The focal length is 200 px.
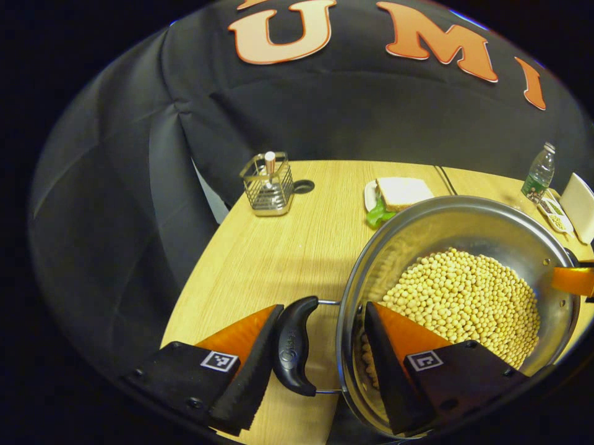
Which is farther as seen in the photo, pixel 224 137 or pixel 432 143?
pixel 224 137

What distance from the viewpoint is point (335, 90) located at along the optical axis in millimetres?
383

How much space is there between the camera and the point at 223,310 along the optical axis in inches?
11.33

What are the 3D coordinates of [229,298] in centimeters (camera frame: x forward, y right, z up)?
(30.5, -12.2, -14.8)

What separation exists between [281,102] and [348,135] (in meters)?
0.217

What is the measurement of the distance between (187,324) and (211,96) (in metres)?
0.692

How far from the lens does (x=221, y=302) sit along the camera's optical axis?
0.301 meters

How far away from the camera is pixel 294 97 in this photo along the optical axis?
432 mm

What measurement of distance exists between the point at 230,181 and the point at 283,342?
0.765 meters

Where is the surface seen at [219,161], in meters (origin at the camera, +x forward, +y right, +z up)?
(0.686, -0.307, 0.265)

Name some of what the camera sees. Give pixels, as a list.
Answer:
- steel pot (458,222)
- plate (370,196)
- black side handle (295,346)
- wire holder (268,183)

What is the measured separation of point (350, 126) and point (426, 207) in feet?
1.326

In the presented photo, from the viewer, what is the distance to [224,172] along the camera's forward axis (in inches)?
28.82

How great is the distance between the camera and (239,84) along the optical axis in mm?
420

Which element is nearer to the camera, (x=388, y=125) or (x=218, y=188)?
(x=388, y=125)

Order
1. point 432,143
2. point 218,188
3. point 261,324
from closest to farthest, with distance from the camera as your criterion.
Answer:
point 261,324
point 432,143
point 218,188

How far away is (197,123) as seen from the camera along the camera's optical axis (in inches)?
21.27

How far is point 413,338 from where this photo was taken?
0.080m
